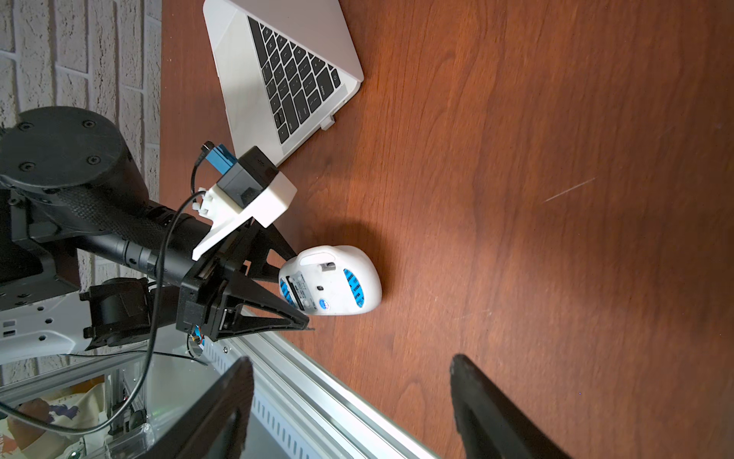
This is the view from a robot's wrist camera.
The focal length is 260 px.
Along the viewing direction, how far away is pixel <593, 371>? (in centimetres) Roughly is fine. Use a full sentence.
From where the picture was taken, pixel <593, 371> is about 15 cm away.
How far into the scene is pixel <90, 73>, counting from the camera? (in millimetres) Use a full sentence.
The camera sees pixel <90, 73> at a depth of 540 mm.
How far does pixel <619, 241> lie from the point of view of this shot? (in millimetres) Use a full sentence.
Pixel <619, 241> is at a depth of 139 mm.
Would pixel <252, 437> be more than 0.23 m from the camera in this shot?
yes
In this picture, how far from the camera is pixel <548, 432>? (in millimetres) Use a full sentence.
From the lens, pixel <548, 432> is about 161 mm away.
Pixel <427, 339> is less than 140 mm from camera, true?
no
